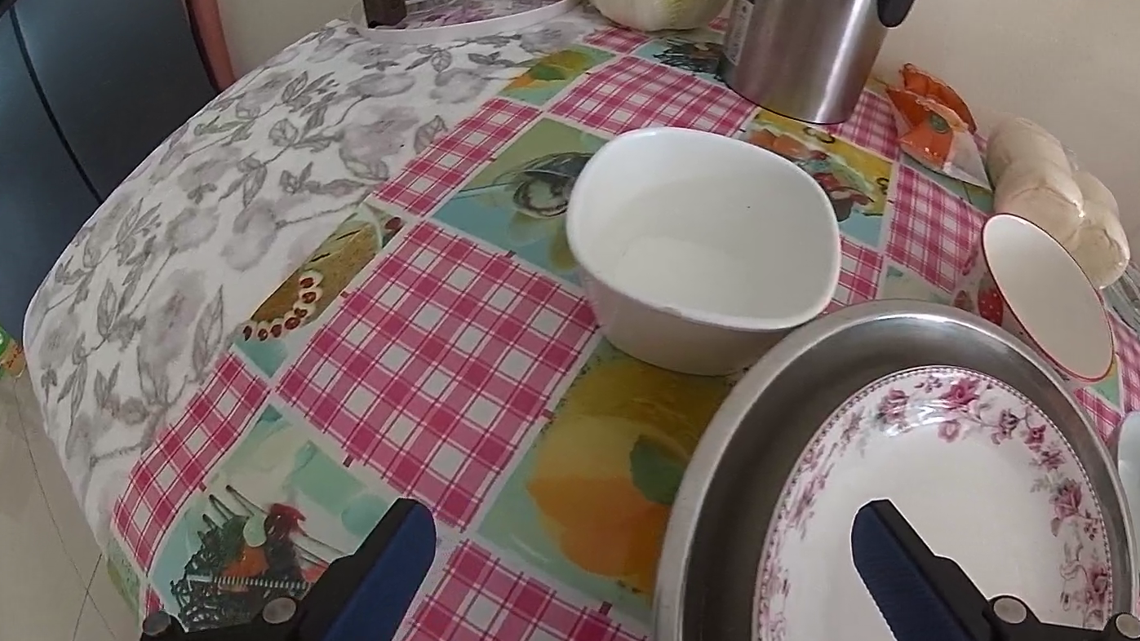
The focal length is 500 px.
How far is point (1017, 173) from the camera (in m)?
0.29
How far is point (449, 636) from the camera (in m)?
0.16
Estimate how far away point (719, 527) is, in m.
0.13
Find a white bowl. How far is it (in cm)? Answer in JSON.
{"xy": [700, 258], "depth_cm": 25.8}
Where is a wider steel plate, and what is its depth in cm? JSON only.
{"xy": [725, 454], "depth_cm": 14.4}
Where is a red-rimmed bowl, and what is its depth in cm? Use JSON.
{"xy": [1043, 291], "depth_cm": 23.9}
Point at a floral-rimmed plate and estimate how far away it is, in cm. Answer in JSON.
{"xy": [969, 495], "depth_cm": 17.3}
